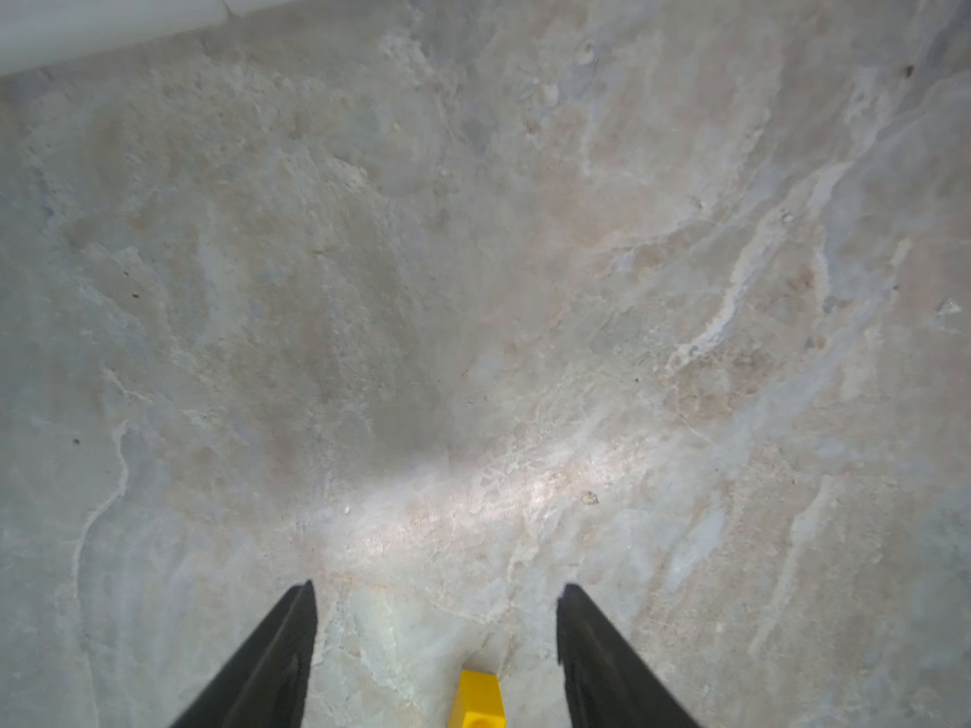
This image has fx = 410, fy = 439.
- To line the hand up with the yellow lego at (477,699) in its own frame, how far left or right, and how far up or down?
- right 1.7 cm and down 8.9 cm
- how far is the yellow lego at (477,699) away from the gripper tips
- about 9.4 cm
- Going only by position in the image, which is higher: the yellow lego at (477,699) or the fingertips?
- the fingertips
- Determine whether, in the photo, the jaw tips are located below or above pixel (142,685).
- above
